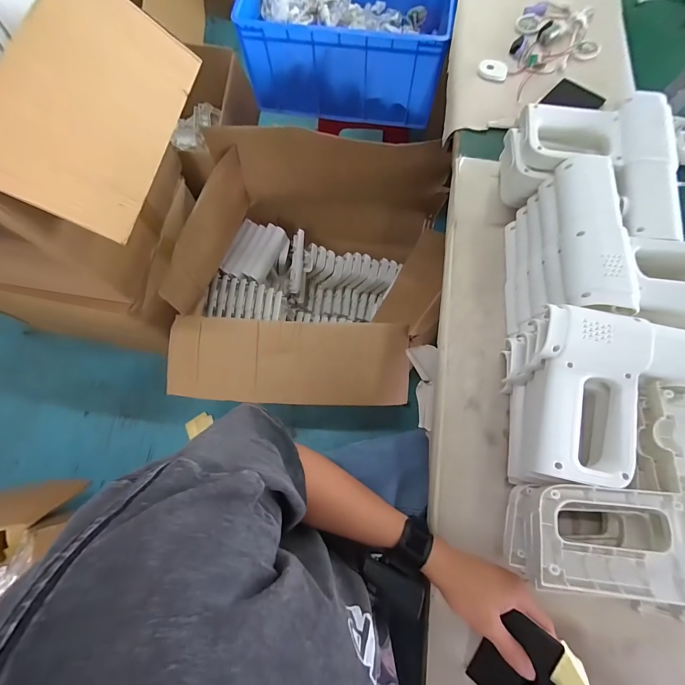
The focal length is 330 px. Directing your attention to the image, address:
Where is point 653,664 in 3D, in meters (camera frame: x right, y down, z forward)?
(0.354, 0.366, 0.372)

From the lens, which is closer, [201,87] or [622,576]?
[622,576]

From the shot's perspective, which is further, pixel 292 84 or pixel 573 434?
pixel 292 84

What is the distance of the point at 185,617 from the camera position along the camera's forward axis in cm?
11.3

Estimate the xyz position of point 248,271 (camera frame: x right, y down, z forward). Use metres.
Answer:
(-0.309, -0.235, 1.079)

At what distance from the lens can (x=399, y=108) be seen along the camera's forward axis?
3.020 ft

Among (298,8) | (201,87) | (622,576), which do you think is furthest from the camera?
(201,87)

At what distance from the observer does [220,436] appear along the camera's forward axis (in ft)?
0.877

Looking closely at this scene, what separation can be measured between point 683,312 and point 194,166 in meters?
1.128

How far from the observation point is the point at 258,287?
106.2cm

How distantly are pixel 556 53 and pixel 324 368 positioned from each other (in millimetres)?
832

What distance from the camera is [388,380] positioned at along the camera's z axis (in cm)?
89.5

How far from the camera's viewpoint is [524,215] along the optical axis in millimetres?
493

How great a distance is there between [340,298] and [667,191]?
96.3 centimetres

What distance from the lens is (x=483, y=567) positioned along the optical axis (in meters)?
0.356

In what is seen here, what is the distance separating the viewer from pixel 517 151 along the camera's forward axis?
0.451 m

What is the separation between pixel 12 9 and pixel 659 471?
1.134m

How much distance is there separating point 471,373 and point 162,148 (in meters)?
0.645

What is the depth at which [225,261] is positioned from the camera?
108.8 centimetres

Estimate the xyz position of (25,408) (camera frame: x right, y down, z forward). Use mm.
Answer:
(-1304, 270, 1348)

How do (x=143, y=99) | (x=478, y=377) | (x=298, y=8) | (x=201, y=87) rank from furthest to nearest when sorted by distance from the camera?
1. (x=201, y=87)
2. (x=298, y=8)
3. (x=143, y=99)
4. (x=478, y=377)

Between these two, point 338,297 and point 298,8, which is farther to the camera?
point 338,297

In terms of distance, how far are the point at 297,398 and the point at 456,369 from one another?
0.520 meters
